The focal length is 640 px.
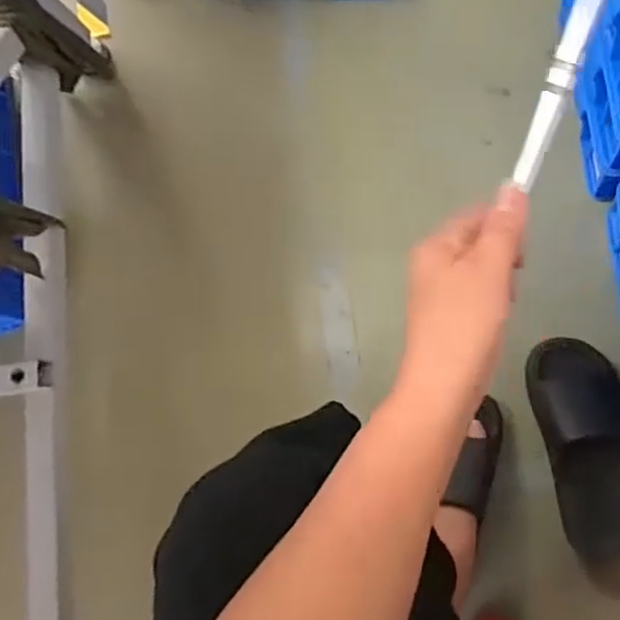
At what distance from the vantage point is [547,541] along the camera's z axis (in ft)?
2.440

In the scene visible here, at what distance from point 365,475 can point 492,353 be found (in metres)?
0.085

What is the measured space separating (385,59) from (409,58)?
0.036 meters

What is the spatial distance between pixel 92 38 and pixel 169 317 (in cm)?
42.4

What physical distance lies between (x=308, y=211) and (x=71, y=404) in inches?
15.48

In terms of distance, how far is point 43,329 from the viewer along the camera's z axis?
2.675 ft

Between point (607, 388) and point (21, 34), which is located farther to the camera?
point (21, 34)

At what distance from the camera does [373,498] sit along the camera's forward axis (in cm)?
31.1

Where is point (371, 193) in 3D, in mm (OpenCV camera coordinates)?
(101, -179, 962)

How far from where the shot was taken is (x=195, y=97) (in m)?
0.999

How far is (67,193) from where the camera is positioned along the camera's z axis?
0.914m

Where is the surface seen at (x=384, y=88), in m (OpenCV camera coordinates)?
(0.119, -0.337, 0.945)

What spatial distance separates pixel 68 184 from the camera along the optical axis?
92.1 cm

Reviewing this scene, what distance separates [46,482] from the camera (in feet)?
2.613

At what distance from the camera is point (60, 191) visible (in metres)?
0.906

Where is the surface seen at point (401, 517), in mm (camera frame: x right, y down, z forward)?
(46, 96, 306)

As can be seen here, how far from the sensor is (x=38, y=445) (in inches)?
31.63

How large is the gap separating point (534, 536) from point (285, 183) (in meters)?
0.597

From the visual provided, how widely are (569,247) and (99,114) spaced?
0.696 meters
